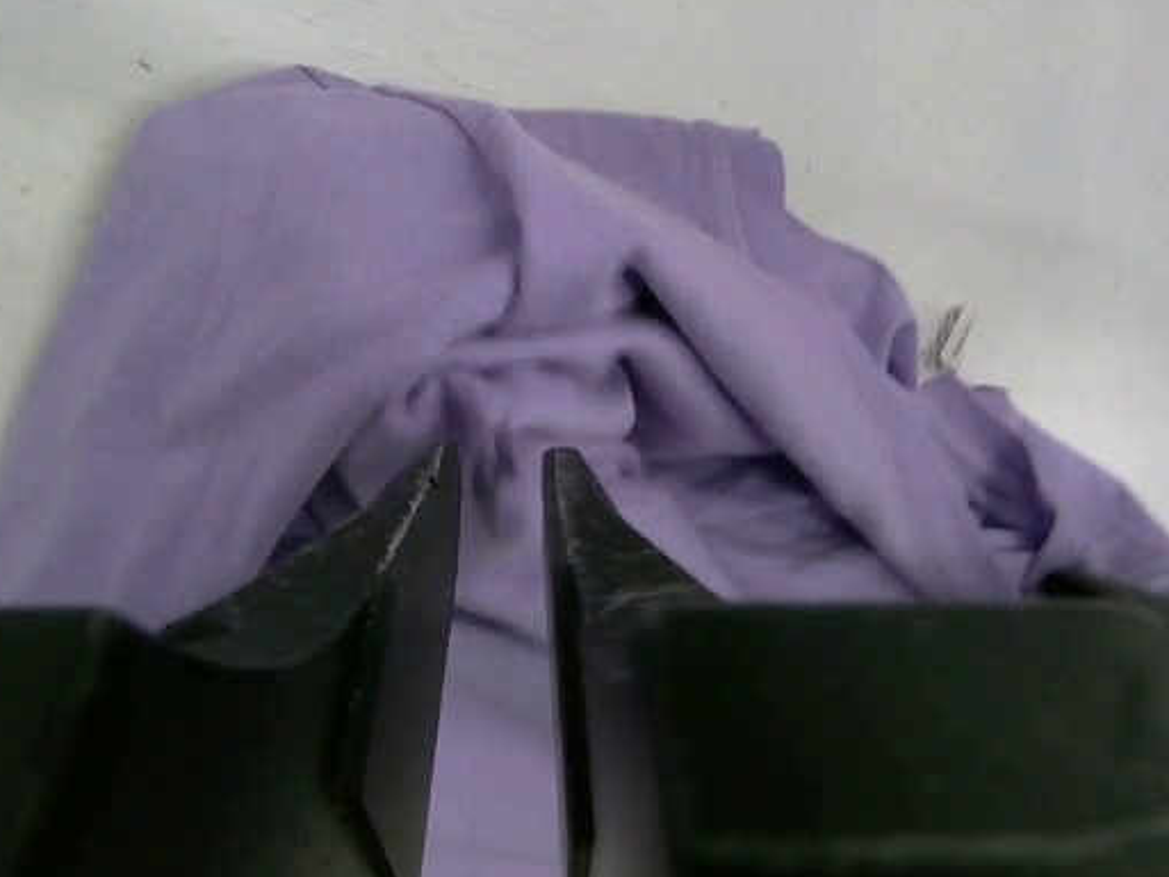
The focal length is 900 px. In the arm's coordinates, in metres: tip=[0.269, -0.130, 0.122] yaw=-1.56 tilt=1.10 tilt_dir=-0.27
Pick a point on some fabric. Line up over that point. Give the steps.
Fabric: at (338, 276)
Going straight down, the gripper lands at: (331, 472)
Gap right in the picture: about -0.010 m
Gap up in the picture: about 0.045 m
Picture right, in the arm's axes = (cos(yaw), sin(yaw)) = (cos(-1.56), sin(-1.56)) = (0.011, -1.000)
Picture up, in the arm's axes = (-sin(yaw), cos(yaw)) = (1.000, 0.011)
Move = gap right * picture right + gap up * picture up = -0.010 * (0.011, -1.000) + 0.045 * (1.000, 0.011) = (0.045, 0.010) m
Target = tip + move = (0.269, -0.130) + (0.045, 0.010) = (0.314, -0.120) m
Length of the move = sqrt(0.045^2 + 0.010^2) = 0.046 m
Lined up before the move (within 0.02 m)? 0.046 >= 0.02, so no
